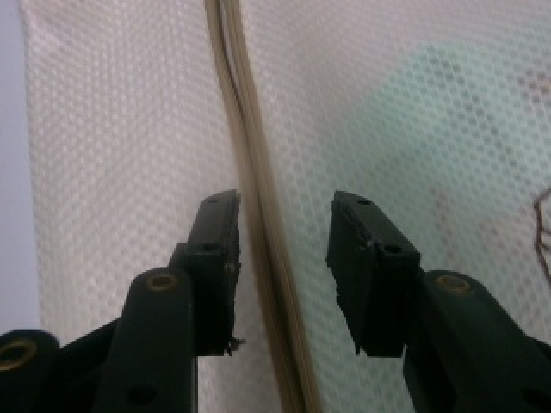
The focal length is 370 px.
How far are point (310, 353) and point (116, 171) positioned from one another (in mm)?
96

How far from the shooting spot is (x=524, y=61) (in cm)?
15.2

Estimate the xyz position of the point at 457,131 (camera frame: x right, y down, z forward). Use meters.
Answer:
(0.069, -0.029, 0.147)

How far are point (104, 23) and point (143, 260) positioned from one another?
0.099m

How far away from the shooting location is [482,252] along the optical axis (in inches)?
5.48

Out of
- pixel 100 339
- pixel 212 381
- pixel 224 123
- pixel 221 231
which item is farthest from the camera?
pixel 224 123

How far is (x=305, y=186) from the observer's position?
0.135 m

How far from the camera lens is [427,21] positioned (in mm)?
157

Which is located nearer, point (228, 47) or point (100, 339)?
point (100, 339)

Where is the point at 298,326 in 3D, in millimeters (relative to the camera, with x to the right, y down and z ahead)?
(8, 41, 130)

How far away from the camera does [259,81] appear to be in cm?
14.6

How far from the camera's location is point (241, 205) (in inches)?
5.09

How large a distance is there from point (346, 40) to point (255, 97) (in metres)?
0.047

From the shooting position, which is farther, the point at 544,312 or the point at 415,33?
the point at 415,33

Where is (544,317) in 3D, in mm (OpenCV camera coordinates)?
(83, 34, 122)

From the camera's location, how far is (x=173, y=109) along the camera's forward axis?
0.469 feet

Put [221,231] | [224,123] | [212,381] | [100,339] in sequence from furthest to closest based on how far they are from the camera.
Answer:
[224,123], [212,381], [221,231], [100,339]

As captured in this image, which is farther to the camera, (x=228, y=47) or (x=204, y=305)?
(x=228, y=47)

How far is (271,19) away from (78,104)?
8.4cm

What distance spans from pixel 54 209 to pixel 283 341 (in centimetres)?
9.7

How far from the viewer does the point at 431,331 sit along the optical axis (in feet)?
0.219

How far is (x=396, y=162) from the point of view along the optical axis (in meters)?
0.144

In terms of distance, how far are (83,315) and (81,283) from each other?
0.016 meters
